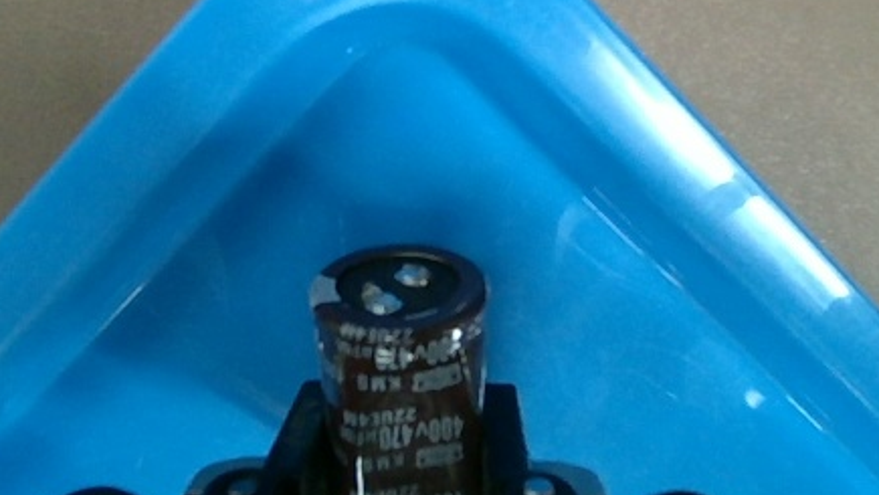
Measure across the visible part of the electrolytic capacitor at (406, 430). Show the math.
Real size ≈ 2.5 cm
Edges: (332, 430), (479, 430)
Apparent size = 479 - 332 = 147 px
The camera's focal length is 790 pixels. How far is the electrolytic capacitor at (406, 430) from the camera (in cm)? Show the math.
Depth = focal length · real size / apparent size = 790 · 2.5 / 147 = 13.4 cm
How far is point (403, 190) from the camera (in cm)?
15.0
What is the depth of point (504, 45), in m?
0.116
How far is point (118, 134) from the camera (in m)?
0.113
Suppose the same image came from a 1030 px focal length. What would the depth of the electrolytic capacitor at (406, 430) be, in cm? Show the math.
Depth = focal length · real size / apparent size = 1030 · 2.5 / 147 = 17.5 cm
